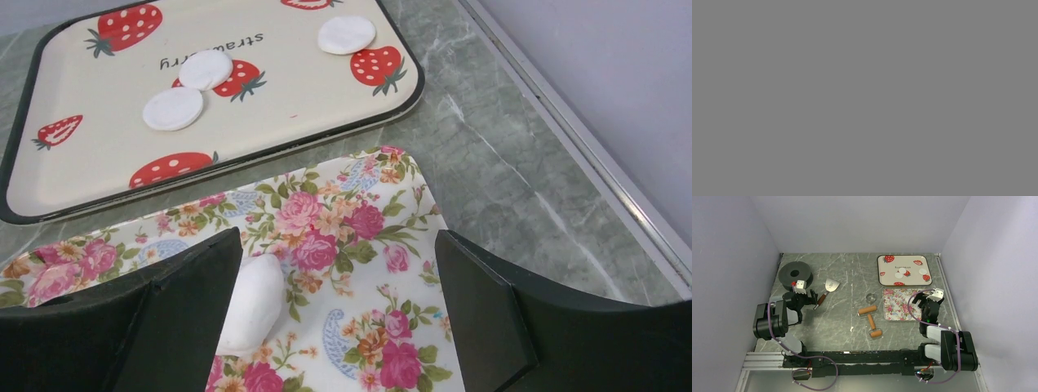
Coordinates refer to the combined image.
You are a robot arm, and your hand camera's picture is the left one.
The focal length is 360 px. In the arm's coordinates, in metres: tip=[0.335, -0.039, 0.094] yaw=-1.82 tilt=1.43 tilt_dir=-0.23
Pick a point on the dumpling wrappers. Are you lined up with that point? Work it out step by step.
Dumpling wrappers: at (171, 109)
Spot straight below the gripper: (360, 296)
Offset right in the picture ≈ -0.167 m
Offset up in the picture ≈ 0.167 m
Picture right, in the arm's axes = (cos(yaw), sin(yaw)) = (cos(-1.82), sin(-1.82)) = (-0.247, -0.969)
Picture up, in the arm's axes = (-sin(yaw), cos(yaw)) = (0.969, -0.247)
Move = offset right · picture right + offset up · picture up = -0.167 · (-0.247, -0.969) + 0.167 · (0.969, -0.247) = (0.203, 0.121) m
Goal = tip + move = (0.335, -0.039) + (0.203, 0.121) = (0.538, 0.082) m
Distance to move = √(0.203² + 0.121²) = 0.236 m
Lined up (within 0.02 m)? 0.236 ≥ 0.02, so no
